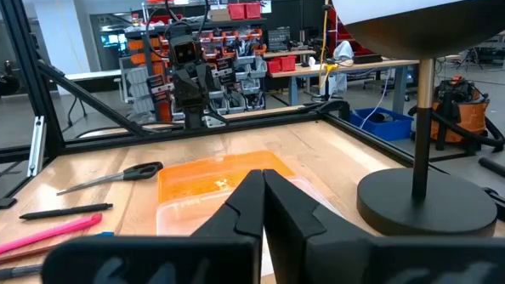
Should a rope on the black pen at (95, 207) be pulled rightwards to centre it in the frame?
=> Yes.
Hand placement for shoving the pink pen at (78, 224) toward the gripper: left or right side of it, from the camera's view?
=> Left.
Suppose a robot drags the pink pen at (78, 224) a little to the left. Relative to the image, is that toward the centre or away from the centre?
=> Away from the centre.
